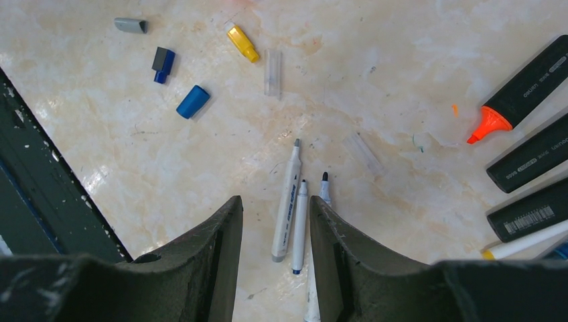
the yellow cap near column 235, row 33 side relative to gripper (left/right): left
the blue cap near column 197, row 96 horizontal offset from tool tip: left 7.6 cm
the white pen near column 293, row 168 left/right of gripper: right
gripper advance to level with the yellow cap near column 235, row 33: 17.5 cm
